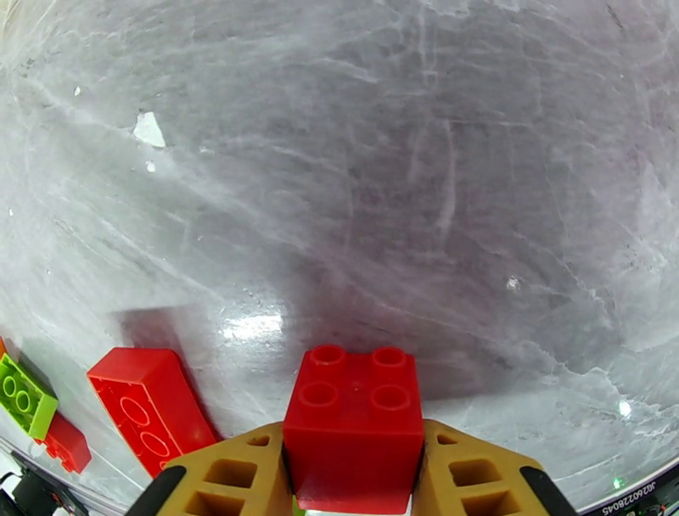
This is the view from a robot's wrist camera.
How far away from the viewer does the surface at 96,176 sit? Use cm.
9.1 cm.
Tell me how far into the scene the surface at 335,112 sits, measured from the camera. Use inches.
3.1 in.
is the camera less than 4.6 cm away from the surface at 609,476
No.
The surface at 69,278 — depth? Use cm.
10.7 cm.
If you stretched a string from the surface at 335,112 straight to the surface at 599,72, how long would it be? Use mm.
72 mm.
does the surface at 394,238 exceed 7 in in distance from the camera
No.
